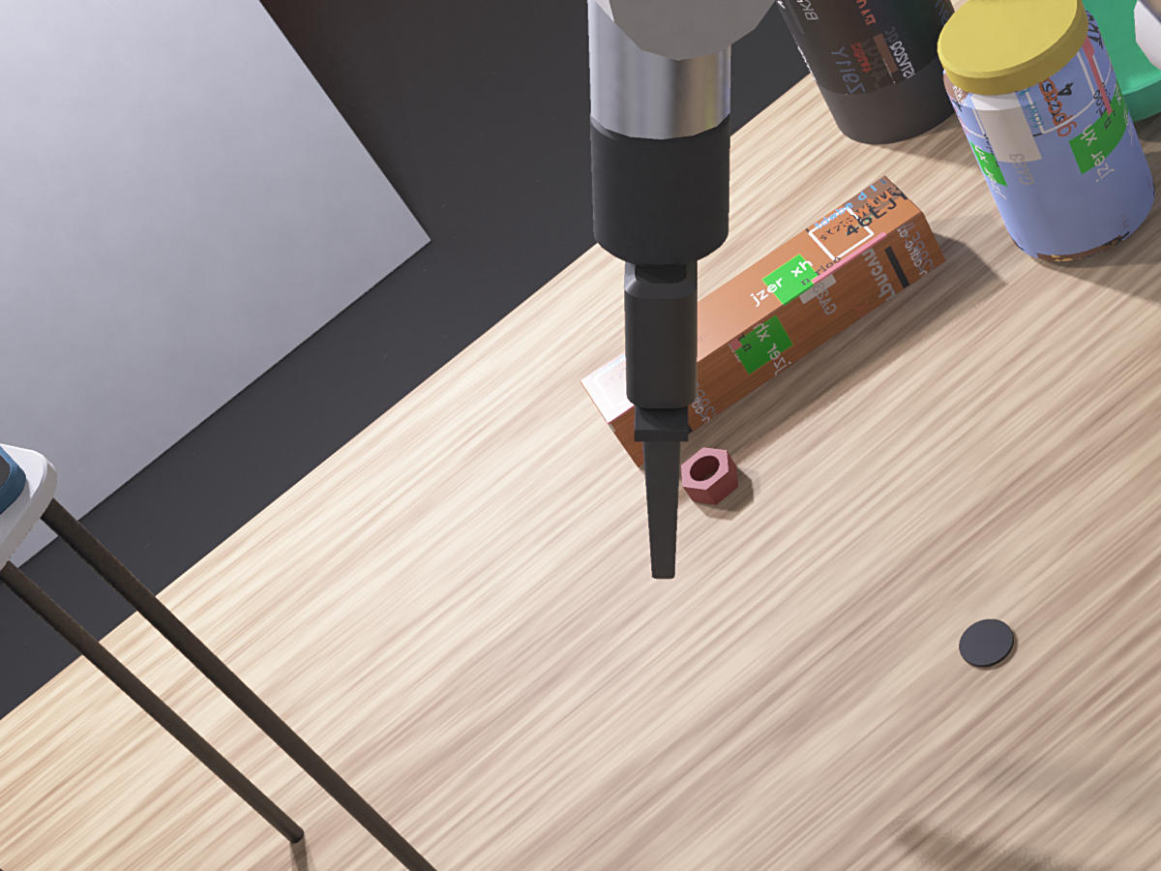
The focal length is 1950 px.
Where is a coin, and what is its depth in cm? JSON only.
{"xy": [986, 643], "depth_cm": 87.2}
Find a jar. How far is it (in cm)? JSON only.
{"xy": [1047, 124], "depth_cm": 92.9}
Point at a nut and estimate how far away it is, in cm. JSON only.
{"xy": [705, 467], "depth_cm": 101.8}
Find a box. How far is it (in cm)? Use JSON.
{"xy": [789, 304], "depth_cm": 102.2}
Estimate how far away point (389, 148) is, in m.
2.551
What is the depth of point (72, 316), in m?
2.199
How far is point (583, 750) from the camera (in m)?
0.941
